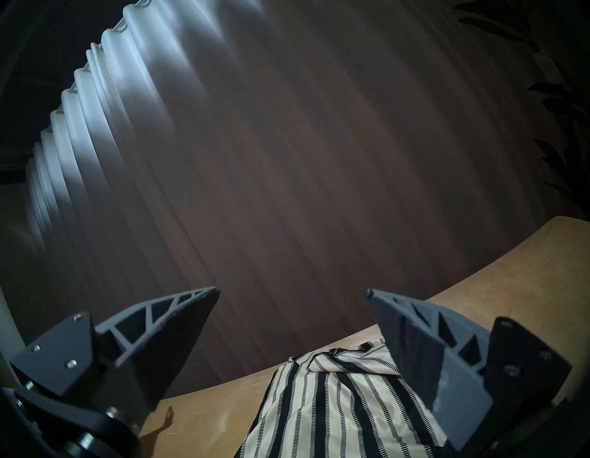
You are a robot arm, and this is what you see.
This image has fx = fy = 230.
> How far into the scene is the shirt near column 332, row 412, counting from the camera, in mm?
From where the picture was taken, the shirt near column 332, row 412 is about 252 millimeters away.
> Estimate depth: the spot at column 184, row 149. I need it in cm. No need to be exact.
In this image, the depth of the spot at column 184, row 149 is roughly 104 centimeters.
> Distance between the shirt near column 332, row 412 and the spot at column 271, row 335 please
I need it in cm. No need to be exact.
Measured point to point, the shirt near column 332, row 412 and the spot at column 271, row 335 are 87 centimeters apart.
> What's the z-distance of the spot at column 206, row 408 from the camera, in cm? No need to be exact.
The spot at column 206, row 408 is at a depth of 46 centimeters.
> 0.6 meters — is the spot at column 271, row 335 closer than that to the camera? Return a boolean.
False
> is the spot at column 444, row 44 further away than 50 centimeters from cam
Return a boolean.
True
